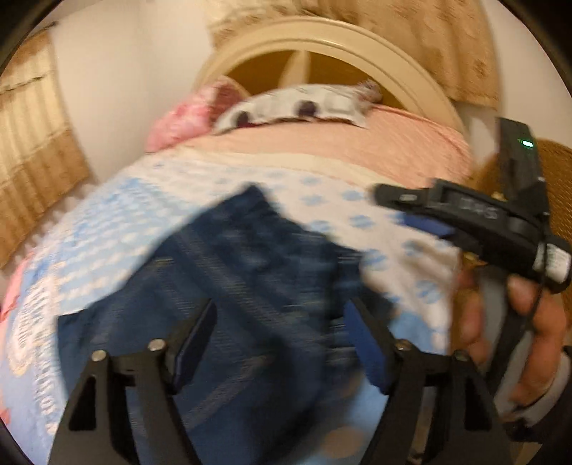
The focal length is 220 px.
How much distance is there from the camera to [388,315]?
0.606 feet

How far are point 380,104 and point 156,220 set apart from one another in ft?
2.879

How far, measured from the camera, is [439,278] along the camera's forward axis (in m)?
0.204

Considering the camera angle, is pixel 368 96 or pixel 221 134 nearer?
pixel 368 96

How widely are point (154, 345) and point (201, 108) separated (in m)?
1.146

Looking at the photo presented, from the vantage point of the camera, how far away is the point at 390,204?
5.91 inches

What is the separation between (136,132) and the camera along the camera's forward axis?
1632 mm

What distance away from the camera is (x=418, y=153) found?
15.76 inches

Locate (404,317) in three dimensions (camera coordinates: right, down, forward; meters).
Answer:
(0.124, 0.072, 0.183)

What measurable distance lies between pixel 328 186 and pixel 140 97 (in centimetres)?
233.7

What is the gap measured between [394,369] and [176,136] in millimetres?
1238

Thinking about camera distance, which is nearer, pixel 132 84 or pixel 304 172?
pixel 304 172

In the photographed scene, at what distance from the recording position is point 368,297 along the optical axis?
18.8cm

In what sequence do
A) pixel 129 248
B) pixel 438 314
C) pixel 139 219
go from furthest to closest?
1. pixel 139 219
2. pixel 129 248
3. pixel 438 314

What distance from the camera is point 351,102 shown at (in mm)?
531

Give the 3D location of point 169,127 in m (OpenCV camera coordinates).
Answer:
(-0.605, -0.643, 0.966)

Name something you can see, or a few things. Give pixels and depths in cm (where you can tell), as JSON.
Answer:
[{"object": "rounded cream headboard", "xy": [321, 36]}, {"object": "dark blue pants", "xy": [228, 286]}, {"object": "pink floral pillow", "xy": [182, 119], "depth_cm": 92.8}, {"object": "pink blanket", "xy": [375, 142], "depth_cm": 44.4}]

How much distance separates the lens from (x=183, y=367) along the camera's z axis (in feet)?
0.209
